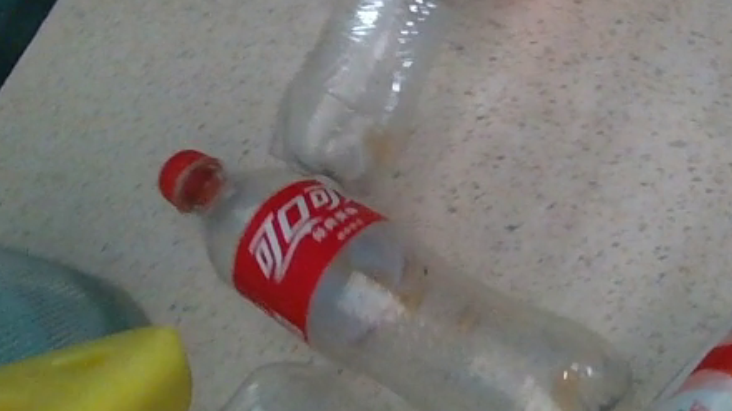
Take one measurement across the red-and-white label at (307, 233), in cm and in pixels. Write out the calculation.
Actual span ≈ 5.6 cm
Opposite edges: (259, 306), (335, 192)
Apparent span = √((335 - 259)² + (306 - 192)²) = 137 px
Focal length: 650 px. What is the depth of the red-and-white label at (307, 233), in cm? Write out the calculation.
Depth = focal length × actual span / apparent span = 650 × 5.6 / 137 = 26.6 cm
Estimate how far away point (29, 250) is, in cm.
40.5
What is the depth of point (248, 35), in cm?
40.6
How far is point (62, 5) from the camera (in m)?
0.49
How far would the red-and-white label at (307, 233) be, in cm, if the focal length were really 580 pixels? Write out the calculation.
Depth = focal length × actual span / apparent span = 580 × 5.6 / 137 = 23.7 cm
